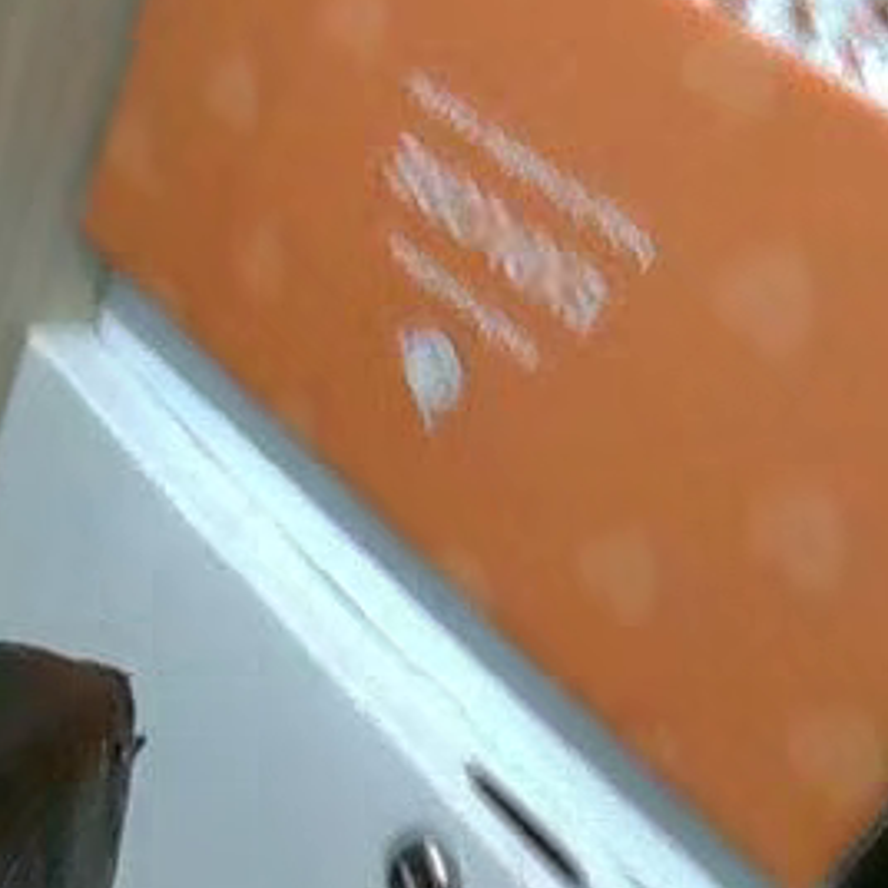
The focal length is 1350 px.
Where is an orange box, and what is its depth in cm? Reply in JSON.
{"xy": [704, 458], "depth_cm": 24.9}
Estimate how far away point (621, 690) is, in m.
0.27
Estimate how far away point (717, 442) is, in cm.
24.7
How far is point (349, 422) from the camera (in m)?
0.30
